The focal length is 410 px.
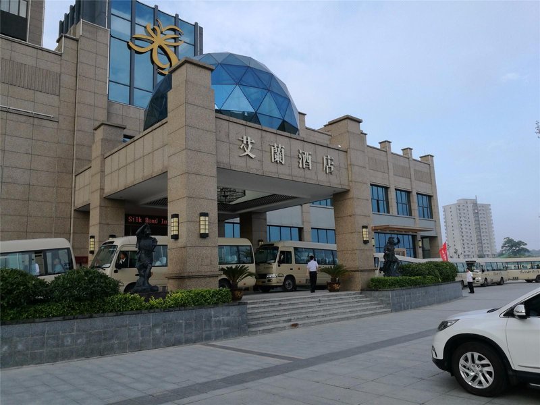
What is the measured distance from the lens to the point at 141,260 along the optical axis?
39.4 ft

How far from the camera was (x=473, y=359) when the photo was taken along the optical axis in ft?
19.0

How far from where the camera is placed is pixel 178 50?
28.2m

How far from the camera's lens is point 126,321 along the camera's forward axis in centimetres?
989

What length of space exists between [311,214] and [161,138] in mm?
19451

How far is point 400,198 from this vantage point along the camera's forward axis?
39.0 metres

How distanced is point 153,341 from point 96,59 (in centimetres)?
1866

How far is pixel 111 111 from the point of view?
23.4 metres

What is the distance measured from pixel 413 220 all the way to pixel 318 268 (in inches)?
871

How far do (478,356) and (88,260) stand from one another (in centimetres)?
1830

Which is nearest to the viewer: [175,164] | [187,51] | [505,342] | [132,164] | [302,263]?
[505,342]

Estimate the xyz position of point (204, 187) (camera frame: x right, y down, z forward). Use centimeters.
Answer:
(-209, -48, 1287)

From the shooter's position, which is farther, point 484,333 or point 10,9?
point 10,9

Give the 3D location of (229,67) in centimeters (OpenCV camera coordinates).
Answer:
(-166, -547, 1650)

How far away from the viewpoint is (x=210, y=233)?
1275cm

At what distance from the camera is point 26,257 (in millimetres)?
14633

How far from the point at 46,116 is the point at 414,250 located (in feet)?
110

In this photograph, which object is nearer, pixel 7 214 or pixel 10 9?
pixel 7 214

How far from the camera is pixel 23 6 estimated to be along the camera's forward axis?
25.4 metres

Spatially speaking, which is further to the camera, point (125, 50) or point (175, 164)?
point (125, 50)

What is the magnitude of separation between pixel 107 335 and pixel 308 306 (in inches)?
297

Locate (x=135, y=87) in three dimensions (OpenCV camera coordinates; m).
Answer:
(-8.33, -7.12, 25.11)

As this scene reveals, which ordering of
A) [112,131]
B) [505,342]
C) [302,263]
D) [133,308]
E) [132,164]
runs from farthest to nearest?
[302,263]
[112,131]
[132,164]
[133,308]
[505,342]
